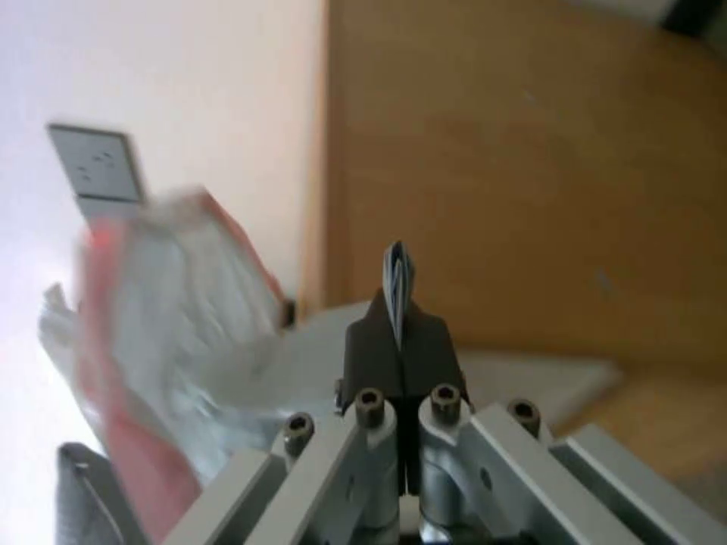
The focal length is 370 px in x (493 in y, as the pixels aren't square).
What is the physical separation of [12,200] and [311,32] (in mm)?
486

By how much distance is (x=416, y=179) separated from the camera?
20.9 centimetres

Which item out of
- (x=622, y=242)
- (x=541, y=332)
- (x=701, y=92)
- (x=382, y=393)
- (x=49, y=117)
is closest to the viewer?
(x=382, y=393)

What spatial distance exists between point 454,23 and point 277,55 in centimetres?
20.2

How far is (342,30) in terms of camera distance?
10.69 inches

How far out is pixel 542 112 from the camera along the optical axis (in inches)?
11.04

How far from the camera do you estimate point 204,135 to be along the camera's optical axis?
0.473m

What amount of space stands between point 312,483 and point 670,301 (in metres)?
0.233

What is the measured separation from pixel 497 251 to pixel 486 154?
6.4 cm

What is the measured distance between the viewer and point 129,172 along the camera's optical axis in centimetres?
50.5

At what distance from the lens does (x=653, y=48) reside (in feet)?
1.340

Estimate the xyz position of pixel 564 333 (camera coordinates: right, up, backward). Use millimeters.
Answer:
(99, -22, -182)

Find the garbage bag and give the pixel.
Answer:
[167,303]

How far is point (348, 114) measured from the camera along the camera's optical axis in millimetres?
224

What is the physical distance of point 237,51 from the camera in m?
0.409

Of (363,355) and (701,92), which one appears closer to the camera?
(363,355)

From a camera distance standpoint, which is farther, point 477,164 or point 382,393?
point 477,164

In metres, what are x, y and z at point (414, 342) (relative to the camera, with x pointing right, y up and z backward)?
(0.016, -0.016, -0.115)
